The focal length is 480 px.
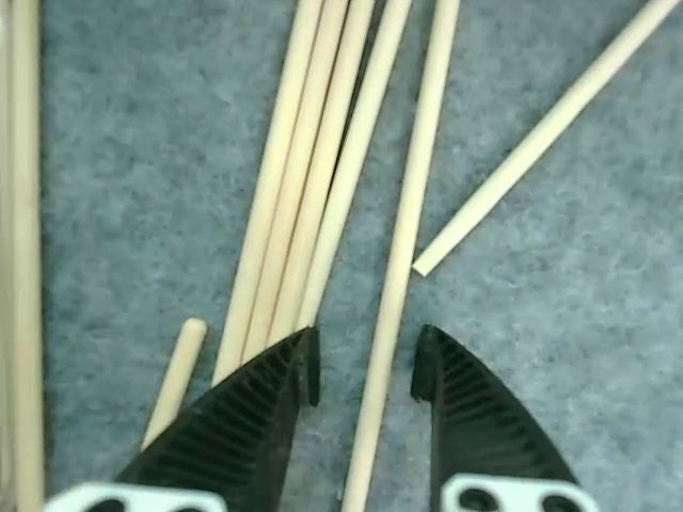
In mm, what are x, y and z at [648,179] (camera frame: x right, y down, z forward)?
(73, -19, 119)

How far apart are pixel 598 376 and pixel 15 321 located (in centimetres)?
14.0

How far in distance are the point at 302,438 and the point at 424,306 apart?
4.5 cm

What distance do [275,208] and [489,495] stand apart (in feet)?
0.248

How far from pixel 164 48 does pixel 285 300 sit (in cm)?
6.6

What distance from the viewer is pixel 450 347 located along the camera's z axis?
0.359 ft

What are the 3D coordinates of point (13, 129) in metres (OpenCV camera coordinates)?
(-0.076, -0.029, 0.108)

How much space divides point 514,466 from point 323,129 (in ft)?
0.266

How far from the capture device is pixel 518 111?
4.62 inches

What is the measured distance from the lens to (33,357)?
113 millimetres

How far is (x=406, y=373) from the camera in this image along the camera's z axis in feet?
0.397

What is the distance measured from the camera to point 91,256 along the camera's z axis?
0.116 meters

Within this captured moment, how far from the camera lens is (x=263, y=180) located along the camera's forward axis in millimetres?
115

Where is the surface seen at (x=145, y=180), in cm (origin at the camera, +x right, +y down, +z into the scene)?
(-4.9, -1.8, 11.6)

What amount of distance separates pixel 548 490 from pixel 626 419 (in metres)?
0.058

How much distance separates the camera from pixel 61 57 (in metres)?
0.112

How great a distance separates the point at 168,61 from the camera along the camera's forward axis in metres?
0.113

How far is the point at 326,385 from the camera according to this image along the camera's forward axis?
121 mm
